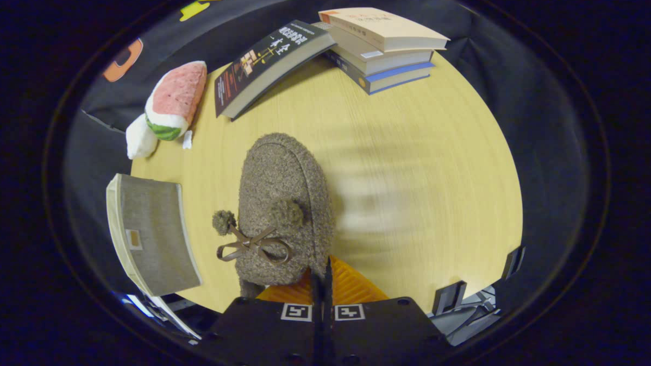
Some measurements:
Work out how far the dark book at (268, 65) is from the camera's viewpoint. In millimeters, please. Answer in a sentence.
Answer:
Along the camera's viewing axis, the dark book at (268, 65) is 215 millimeters out.
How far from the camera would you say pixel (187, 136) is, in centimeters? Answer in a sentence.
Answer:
The distance from the camera to pixel (187, 136) is 30.8 centimeters.
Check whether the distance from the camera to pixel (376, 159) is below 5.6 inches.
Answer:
No
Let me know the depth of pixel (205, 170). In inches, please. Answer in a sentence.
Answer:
The z-distance from the camera to pixel (205, 170) is 11.5 inches.
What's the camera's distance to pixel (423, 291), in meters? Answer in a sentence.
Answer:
Pixel (423, 291) lies at roughly 0.182 meters from the camera.
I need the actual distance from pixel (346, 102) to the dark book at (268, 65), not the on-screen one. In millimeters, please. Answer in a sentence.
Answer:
Measured in 3D, the distance from pixel (346, 102) to the dark book at (268, 65) is 157 millimeters.
